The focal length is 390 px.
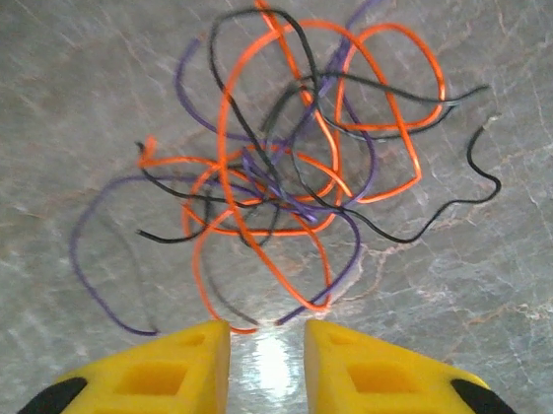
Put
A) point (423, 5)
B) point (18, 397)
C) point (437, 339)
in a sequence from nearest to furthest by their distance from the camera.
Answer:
point (423, 5)
point (437, 339)
point (18, 397)

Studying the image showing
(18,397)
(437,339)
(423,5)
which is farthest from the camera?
(18,397)

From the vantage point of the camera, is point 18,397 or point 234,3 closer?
point 234,3

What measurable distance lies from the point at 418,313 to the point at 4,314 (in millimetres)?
198

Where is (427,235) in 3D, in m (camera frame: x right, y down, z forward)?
(0.064, 0.012, 0.166)

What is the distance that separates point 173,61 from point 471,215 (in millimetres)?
142

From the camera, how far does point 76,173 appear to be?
0.17 m

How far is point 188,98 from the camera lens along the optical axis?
16.2 centimetres

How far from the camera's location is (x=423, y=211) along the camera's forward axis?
6.48 inches

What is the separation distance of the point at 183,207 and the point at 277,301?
6.0 centimetres

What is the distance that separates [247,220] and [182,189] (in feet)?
0.10

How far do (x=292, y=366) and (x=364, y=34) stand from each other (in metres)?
0.15

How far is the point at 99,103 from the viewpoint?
0.541 feet

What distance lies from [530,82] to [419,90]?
0.04 meters

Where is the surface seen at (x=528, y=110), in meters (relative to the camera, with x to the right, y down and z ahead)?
(0.101, -0.039, 0.154)

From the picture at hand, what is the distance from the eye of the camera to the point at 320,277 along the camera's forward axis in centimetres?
17.3

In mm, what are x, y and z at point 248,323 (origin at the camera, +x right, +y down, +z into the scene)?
(-13, 54, 179)

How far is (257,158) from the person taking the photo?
0.540 ft

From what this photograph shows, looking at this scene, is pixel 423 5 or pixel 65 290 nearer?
pixel 423 5

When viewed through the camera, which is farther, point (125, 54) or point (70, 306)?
point (70, 306)

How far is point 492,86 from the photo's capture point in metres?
0.15

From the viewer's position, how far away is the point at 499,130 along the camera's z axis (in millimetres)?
157

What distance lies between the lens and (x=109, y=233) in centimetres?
17.6
